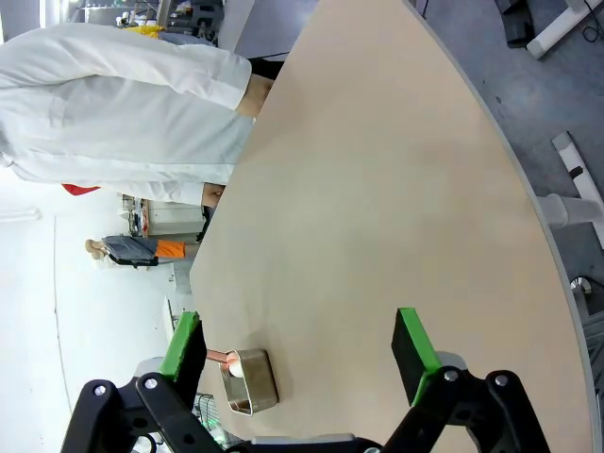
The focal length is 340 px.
The surface at (222, 358) appears at a camera distance of 61.9 centimetres.
The surface at (389, 328) appears at a camera distance of 31.6 centimetres.
The surface at (443, 229) appears at a camera distance of 25.6 centimetres.
The surface at (598, 238) appears at a camera distance of 70.4 centimetres.
The surface at (359, 135) appears at a camera distance of 34.2 centimetres.
The surface at (165, 246) appears at a camera distance of 446.7 centimetres.
The surface at (443, 229) and the surface at (598, 238) sit about 84.7 centimetres from each other.
The surface at (376, 176) appears at a camera distance of 32.3 centimetres.
